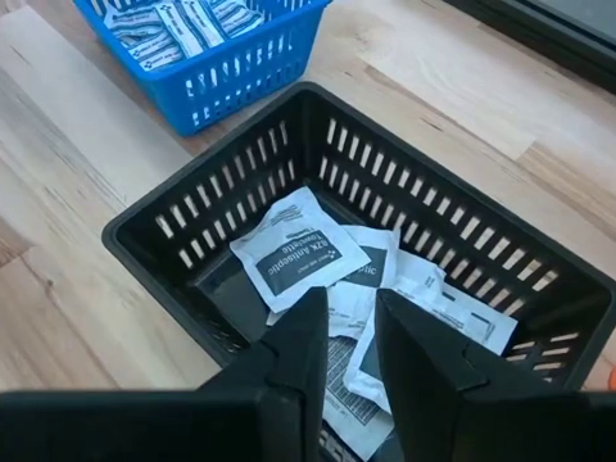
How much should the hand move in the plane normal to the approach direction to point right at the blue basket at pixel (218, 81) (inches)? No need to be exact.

2 left, then 2 up

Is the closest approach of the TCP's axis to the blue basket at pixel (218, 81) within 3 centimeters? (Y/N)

N.

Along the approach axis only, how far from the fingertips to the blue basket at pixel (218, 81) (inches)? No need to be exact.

5

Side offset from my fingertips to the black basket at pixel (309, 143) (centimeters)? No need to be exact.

1 left

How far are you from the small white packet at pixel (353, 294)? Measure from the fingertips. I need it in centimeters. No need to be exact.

7

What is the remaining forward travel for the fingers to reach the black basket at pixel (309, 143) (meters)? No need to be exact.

0.11

